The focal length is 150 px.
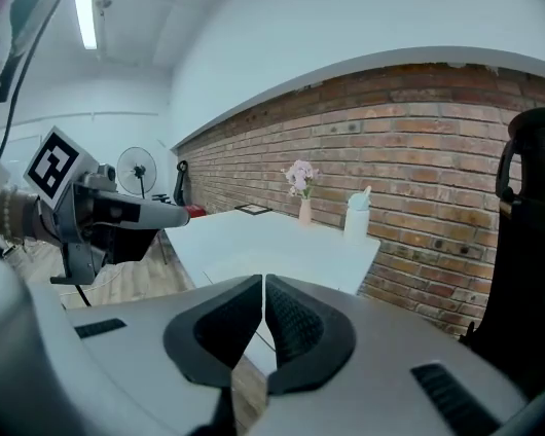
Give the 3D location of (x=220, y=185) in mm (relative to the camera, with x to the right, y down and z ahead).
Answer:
(-505, -311, 1442)

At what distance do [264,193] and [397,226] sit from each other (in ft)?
2.480

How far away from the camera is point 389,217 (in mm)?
537

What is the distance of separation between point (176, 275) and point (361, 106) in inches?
75.83

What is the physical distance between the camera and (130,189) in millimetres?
2043

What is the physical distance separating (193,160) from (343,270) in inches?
86.29

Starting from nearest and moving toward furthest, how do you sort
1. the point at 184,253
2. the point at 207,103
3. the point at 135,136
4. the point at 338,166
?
the point at 184,253
the point at 338,166
the point at 207,103
the point at 135,136

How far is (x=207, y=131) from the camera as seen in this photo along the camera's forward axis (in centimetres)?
148.3

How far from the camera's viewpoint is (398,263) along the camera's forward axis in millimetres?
535

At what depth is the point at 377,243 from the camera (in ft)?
1.812

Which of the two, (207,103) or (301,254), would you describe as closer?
(301,254)

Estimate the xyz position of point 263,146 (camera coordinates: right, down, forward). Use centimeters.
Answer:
(-5.4, -45.7, 93.1)

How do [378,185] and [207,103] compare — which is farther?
[207,103]

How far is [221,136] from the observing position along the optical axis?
1273mm

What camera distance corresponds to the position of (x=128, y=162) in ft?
6.274

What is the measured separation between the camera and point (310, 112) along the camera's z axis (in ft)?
2.162

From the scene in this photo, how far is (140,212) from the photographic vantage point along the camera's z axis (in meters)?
0.127

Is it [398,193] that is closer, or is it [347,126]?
[398,193]

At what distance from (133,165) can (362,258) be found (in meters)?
3.186

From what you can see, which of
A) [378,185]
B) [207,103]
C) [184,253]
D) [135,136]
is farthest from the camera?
[135,136]

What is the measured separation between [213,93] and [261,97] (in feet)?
2.064

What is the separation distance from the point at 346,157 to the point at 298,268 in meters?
0.498

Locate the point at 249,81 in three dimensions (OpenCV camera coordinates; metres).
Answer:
(-0.129, -0.786, 0.704)
